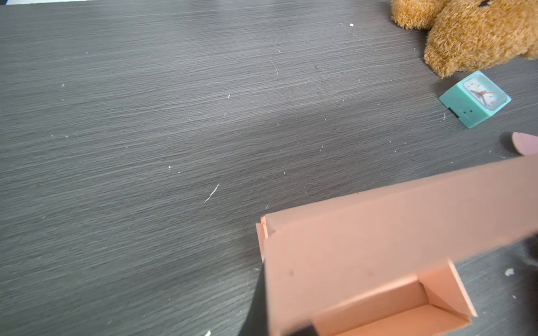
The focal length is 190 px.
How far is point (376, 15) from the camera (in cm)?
35.8
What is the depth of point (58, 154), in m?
0.205
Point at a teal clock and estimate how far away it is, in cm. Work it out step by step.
Location: (475, 98)
Opposite edges: (456, 114), (494, 83)
Size in pixels = sqrt((494 - 456)^2 + (114 - 83)^2) = 49 px
Physical size ≈ 6.8 cm
Distance from the camera = focal length * physical size / size in pixels = 190 * 6.8 / 49 = 26.4 cm
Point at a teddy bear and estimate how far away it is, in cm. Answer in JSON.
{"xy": [480, 33], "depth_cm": 26.5}
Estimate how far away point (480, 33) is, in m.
0.265
